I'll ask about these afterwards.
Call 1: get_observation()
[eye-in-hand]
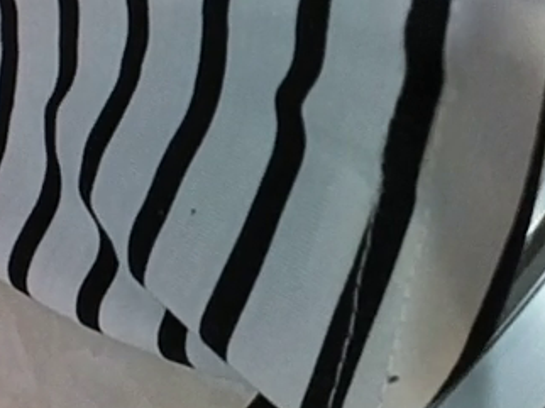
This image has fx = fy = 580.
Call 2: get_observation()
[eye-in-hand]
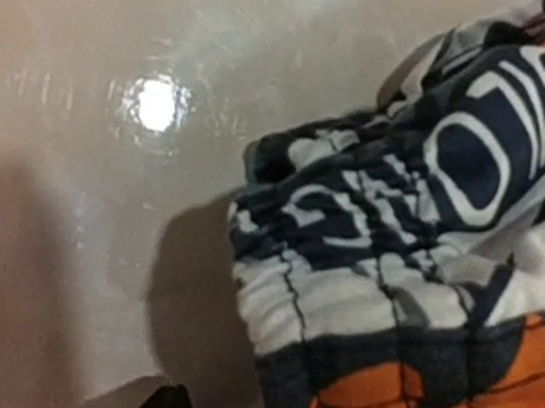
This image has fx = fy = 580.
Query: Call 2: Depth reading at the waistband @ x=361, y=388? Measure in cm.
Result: 6.9 cm
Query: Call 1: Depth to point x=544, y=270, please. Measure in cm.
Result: 10.6 cm
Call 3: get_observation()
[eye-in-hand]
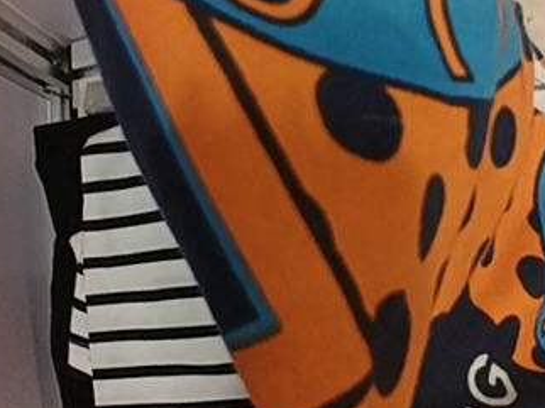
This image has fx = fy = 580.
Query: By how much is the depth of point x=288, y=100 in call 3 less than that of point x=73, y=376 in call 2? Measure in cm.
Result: 4.0 cm
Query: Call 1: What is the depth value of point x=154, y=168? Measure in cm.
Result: 8.9 cm
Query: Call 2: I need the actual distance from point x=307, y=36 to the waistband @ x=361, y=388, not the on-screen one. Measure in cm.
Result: 7.7 cm
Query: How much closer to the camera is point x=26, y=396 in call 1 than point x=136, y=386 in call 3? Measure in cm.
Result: 12.7 cm
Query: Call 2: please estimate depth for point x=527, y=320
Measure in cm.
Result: 6.9 cm
